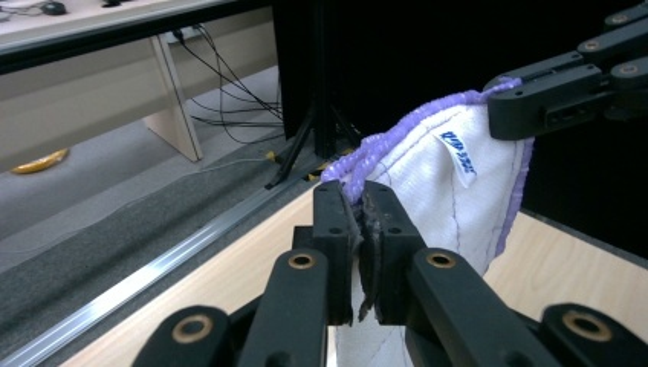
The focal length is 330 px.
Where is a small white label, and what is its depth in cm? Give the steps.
Position in the image: (443, 133)
Opposite edges: (444, 129), (473, 181)
Size in the image = sqrt((473 - 444)^2 + (181 - 129)^2) = 60 px
Real size: about 2.6 cm
Depth = focal length * real size / size in the image = 330 * 2.6 / 60 = 14.3 cm
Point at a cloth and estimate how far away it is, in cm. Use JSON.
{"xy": [453, 172], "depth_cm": 14.5}
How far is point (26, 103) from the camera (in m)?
1.097
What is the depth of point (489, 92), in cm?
14.2
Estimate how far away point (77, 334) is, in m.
1.008
